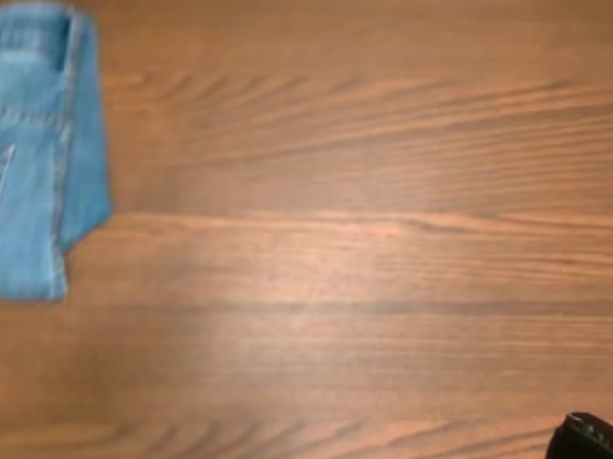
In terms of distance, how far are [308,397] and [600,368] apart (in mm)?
237

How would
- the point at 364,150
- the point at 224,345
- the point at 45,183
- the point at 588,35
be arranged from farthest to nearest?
1. the point at 588,35
2. the point at 364,150
3. the point at 224,345
4. the point at 45,183

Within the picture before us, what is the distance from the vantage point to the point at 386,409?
0.499 m

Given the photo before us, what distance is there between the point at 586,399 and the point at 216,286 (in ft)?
1.004

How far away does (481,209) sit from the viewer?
0.541 m

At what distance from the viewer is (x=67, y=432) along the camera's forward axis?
18.22 inches

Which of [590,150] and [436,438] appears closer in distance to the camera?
[436,438]

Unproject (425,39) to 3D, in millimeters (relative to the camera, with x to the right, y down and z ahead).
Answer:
(104, -168, 565)

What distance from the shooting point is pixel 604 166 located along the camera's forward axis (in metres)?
0.563

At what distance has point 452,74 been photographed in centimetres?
56.1

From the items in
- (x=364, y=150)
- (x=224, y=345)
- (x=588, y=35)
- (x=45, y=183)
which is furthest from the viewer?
(x=588, y=35)

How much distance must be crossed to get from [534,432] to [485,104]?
0.894 ft

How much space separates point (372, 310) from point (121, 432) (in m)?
0.215

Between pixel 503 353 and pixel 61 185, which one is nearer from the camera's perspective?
pixel 61 185

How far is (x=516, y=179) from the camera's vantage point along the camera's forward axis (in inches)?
21.66

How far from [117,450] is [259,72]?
32.4 cm

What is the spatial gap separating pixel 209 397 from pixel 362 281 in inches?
5.96

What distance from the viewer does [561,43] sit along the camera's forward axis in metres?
0.581

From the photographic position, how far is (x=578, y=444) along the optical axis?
0.091 metres

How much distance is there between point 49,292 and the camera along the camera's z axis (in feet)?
1.465

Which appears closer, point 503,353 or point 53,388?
point 53,388

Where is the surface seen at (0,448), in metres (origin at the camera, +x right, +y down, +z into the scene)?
(-0.227, 0.163, 0.454)

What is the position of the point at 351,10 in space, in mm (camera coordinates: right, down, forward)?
(39, -194, 561)
